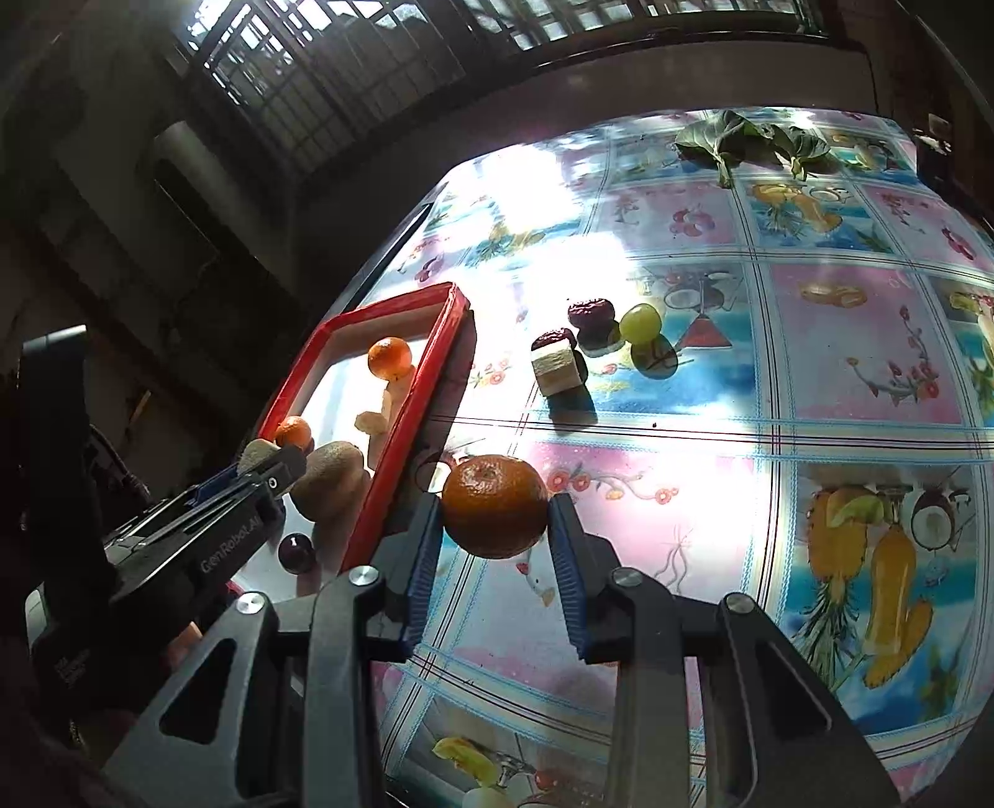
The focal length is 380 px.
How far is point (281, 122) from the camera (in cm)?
133.3
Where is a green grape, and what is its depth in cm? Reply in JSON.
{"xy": [640, 324], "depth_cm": 20.5}
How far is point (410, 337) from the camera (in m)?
0.341
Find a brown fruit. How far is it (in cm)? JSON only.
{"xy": [495, 500], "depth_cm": 10.9}
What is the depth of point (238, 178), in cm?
133.8
